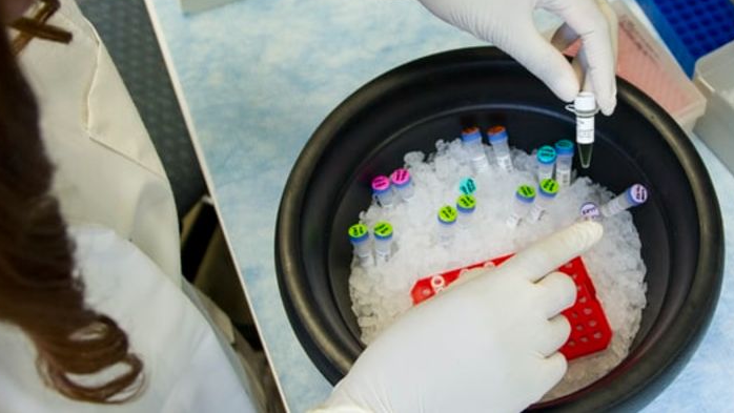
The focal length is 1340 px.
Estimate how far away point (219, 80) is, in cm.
95.9
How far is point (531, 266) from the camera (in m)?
0.754
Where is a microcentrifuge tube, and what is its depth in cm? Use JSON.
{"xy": [585, 125], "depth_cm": 79.4}
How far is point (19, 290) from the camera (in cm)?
59.2
